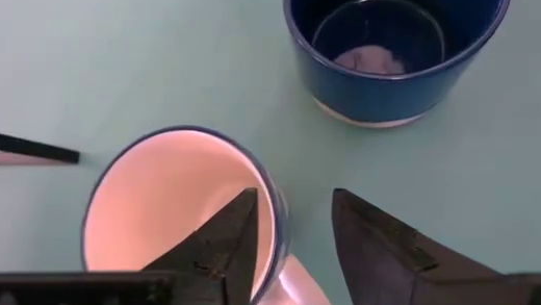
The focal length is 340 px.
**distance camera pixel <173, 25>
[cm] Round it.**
roughly 28 centimetres

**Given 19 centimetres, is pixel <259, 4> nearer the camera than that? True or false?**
false

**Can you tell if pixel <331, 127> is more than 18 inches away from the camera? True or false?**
false

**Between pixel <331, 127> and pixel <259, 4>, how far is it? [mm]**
roughly 116 millimetres

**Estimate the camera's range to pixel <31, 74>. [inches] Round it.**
roughly 12 inches

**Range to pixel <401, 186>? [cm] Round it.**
roughly 22 centimetres

